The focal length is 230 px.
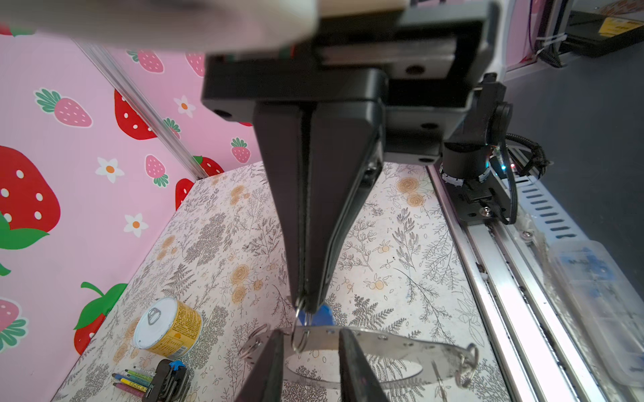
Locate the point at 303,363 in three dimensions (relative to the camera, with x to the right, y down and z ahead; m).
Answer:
(-0.012, 0.184, 0.292)

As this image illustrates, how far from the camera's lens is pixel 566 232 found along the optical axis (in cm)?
27.5

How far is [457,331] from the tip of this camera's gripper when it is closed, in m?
0.24

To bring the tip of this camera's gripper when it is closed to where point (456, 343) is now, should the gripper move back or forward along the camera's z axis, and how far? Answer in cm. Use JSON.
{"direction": "forward", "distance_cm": 15.4}

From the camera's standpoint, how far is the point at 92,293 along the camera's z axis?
1.687 feet

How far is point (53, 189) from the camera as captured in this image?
0.49 metres

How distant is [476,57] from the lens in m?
0.06

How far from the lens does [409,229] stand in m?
0.36

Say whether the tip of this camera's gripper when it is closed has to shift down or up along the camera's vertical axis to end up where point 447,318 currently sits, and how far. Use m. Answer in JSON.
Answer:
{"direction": "down", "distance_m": 0.067}

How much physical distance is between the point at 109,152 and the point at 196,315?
510 mm

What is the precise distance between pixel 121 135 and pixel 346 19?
31.53 inches

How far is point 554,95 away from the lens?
1.384 feet

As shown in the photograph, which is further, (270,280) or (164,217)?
(164,217)

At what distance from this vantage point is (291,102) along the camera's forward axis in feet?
0.25

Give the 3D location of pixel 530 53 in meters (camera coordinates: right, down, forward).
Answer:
(0.492, -0.333, 0.507)

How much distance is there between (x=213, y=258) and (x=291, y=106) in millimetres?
485

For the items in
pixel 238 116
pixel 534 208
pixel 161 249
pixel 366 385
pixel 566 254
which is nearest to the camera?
pixel 366 385

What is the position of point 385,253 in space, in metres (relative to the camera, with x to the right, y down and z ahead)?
(0.113, 0.062, 0.348)

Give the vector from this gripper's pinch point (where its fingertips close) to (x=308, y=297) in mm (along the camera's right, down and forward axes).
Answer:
(-1, -16, 2)

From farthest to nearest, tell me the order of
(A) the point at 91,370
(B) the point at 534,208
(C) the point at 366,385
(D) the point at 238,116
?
(A) the point at 91,370
(B) the point at 534,208
(D) the point at 238,116
(C) the point at 366,385

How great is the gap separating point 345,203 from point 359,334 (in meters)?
0.07

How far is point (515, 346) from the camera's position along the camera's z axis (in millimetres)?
232

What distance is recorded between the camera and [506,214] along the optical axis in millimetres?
305

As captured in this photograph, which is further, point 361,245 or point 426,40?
point 361,245

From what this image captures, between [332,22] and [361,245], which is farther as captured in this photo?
[361,245]

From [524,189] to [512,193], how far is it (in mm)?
76

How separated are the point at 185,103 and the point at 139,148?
0.19m
